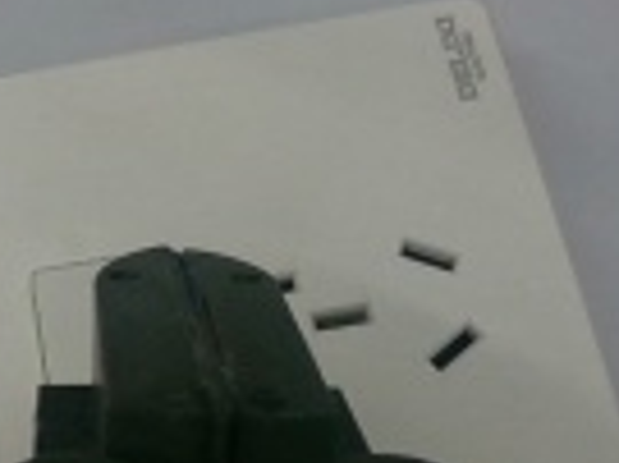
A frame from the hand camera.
How much further from the lens than the spot at (245, 451) is the spot at (515, 327)? Tell me briefly. Answer: Roughly 81 millimetres.
Report the point-to-point distance between the spot at (34, 162) and the spot at (309, 208). Tell me briefly. Answer: Looks like 42 millimetres.
Let me know whether the spot at (419, 419) is farther from the camera than 60 millimetres. Yes or no? Answer: Yes.
The spot at (515, 327) from the spot at (483, 414), distance? Tell me briefly. Answer: approx 13 millimetres
Please report the distance between the lens and the spot at (309, 208). Tell me briefly. Answer: Depth: 149 millimetres.
